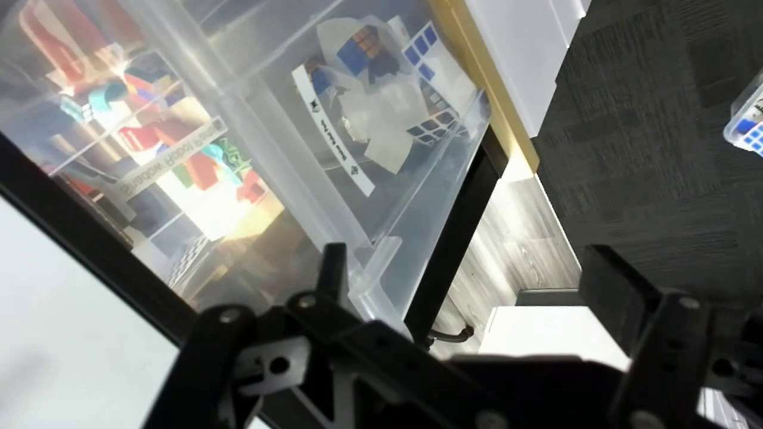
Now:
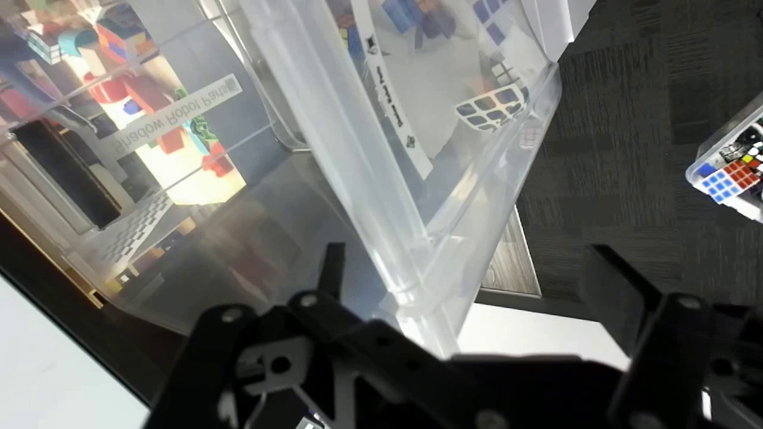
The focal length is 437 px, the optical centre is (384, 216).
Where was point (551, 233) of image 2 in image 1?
[590, 221]
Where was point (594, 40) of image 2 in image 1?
[601, 18]
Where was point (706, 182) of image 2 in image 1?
[747, 138]
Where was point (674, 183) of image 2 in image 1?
[711, 147]
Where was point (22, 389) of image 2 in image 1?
[122, 391]
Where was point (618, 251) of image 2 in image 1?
[664, 228]
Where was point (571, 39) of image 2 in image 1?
[582, 14]
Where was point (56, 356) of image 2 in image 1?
[150, 355]
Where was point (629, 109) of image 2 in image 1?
[650, 80]
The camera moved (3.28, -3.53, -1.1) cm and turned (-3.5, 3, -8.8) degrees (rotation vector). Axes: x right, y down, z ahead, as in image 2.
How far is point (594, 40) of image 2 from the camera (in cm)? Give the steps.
Same point in image 1: (601, 18)
Lens distortion: small
Without the rotation = (601, 18) rotated by (3.5, -3, 8.8) degrees = (608, 25)
Disparity in y = 25 − 40 = -15 px
Pixels from centre = 25 − 216 = -191 px
Depth = (focal length × move down − pixels from centre × move ahead) ÷ disparity = (437 × (-3.53) − (-191) × (-1.1)) ÷ (-15) = (-1542.61 − 210.1) ÷ (-15) = -1752.71 ÷ (-15) = 116.8 cm
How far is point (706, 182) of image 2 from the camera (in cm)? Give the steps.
Same point in image 1: (747, 138)
Lens distortion: small
Without the rotation = (747, 138) rotated by (3.5, -3, 8.8) degrees = (722, 167)
Disparity in x = 722 − 706 = 16 px
Pixels from centre = 722 − 384 = 338 px
Depth = (focal length × move right − pixels from centre × move ahead) ÷ disparity = (437 × 3.28 − 338 × (-1.1)) ÷ 16 = (1433.36 − (-371.8)) ÷ 16 = 1805.16 ÷ 16 = 112.8 cm
